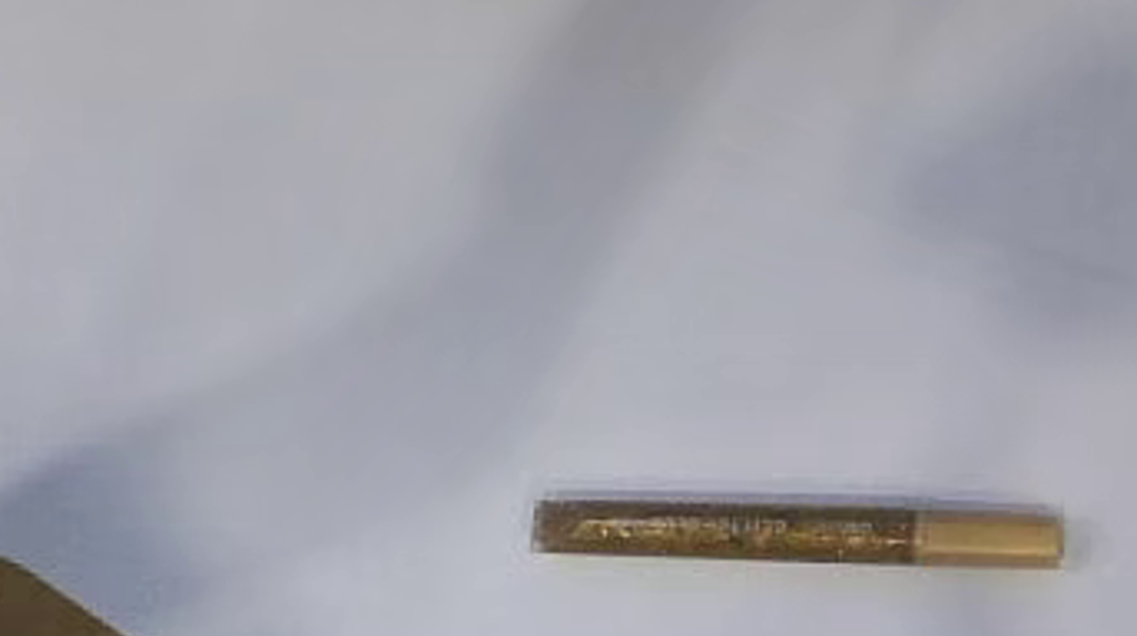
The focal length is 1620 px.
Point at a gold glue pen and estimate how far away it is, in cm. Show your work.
Location: (621, 528)
Edge pixels: (534, 524), (1061, 540)
Apparent size = sqrt((1061 - 534)^2 + (540 - 524)^2) = 527 px
Real size ≈ 13.0 cm
Distance from the camera = focal length * real size / apparent size = 1620 * 13.0 / 527 = 40.0 cm
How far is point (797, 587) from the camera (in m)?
0.41
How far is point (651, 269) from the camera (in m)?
0.43
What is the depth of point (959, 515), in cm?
38.6
